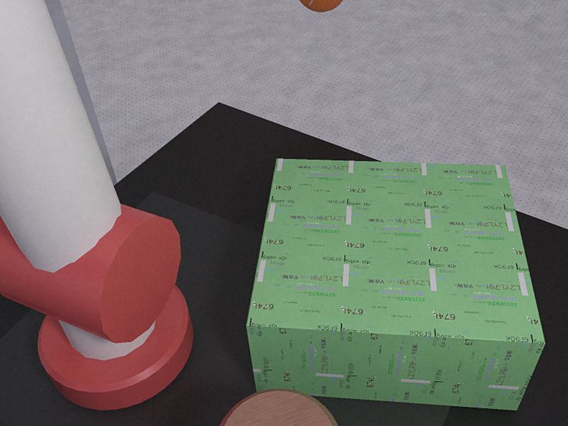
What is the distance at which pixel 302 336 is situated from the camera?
435 mm

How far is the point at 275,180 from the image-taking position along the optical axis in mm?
541

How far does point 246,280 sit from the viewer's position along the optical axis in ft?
1.91

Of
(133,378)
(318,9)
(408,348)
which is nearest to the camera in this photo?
(408,348)

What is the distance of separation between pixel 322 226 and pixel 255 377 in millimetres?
129

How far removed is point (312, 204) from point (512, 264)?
163 millimetres

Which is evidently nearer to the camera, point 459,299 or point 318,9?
point 459,299

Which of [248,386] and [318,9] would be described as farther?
[318,9]

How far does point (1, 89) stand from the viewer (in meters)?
0.31

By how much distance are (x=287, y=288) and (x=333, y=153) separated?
0.952ft

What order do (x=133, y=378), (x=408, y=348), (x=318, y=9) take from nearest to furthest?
(x=408, y=348)
(x=133, y=378)
(x=318, y=9)

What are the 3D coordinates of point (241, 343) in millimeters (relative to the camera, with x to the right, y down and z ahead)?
(-37, 112, 530)

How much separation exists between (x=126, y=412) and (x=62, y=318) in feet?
0.35

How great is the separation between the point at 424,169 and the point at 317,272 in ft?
0.49

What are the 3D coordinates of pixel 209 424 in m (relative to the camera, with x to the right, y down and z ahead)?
(-0.058, 0.163, 0.479)

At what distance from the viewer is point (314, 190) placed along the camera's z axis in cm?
52.9

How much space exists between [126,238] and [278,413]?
147 millimetres

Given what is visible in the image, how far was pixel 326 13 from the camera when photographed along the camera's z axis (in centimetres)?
250.8

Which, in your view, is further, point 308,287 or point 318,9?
point 318,9

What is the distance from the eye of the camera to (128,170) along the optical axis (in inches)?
73.14

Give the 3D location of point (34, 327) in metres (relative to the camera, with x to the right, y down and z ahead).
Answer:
(-0.222, 0.102, 0.553)

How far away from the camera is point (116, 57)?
2.34 meters

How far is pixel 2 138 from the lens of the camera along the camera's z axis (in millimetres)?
328
